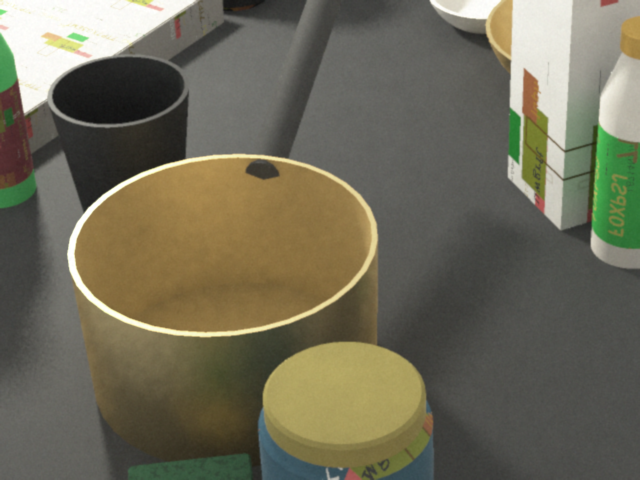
Q: The pot at pixel (222, 277) from point (547, 141), distance?
A: ~22.2cm
Q: Can you tell if the pot at pixel (222, 277) is more than 140cm away from the camera? Return a boolean.
A: false
Q: How far off is the cup at pixel (119, 102) from whoever took this picture?
A: ~108.1cm
Q: Which is further off, point (476, 265) or the jar at pixel (346, 417)?
A: point (476, 265)
Q: distance from camera to point (634, 269)?
A: ~102.6cm
Q: please estimate depth for point (87, 41)
A: ~122.6cm
Q: For this image, determine the depth of point (291, 308).
A: ~100.2cm
Q: Depth of point (547, 141) from the viewer?
A: ~104.4cm
